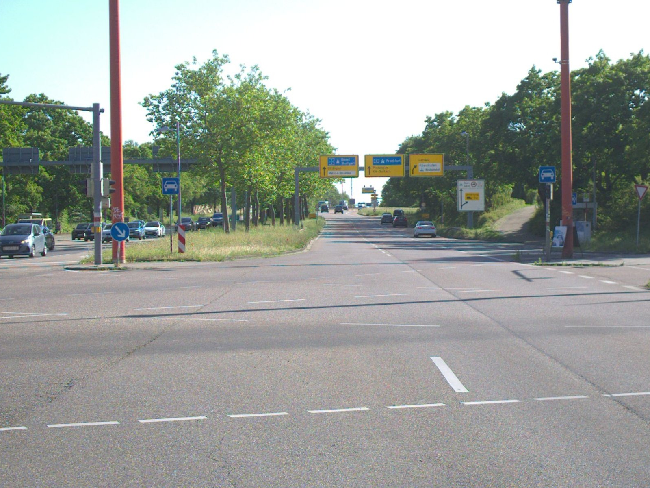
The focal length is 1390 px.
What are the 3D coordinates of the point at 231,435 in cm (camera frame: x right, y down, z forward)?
(-68, 139, 1015)

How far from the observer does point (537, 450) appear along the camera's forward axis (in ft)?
31.2

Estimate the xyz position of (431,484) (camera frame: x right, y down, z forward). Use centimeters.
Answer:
(64, 142, 832)

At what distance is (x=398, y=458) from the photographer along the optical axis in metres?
9.24

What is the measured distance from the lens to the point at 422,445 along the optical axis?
9.79m

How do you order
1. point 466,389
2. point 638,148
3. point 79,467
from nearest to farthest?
point 79,467 < point 466,389 < point 638,148

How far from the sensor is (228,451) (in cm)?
954

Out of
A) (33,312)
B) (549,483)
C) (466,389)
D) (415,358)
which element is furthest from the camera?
(33,312)

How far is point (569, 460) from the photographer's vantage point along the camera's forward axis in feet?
29.9

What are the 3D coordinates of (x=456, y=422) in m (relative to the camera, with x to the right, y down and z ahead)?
(1.02, 1.37, 10.81)

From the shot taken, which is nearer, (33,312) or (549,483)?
(549,483)

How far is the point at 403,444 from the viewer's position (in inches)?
383

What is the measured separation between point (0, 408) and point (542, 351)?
7.25m

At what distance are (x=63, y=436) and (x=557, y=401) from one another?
14.4 feet

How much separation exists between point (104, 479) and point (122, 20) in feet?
134

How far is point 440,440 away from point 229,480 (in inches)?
81.7

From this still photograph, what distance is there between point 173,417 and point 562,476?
3600mm

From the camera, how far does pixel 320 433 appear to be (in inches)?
408

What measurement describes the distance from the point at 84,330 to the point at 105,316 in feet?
8.30

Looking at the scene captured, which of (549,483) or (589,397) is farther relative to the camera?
(589,397)

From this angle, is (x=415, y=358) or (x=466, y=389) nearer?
(x=466, y=389)

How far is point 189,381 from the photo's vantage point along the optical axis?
13.3 m

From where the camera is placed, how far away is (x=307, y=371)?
46.7 ft
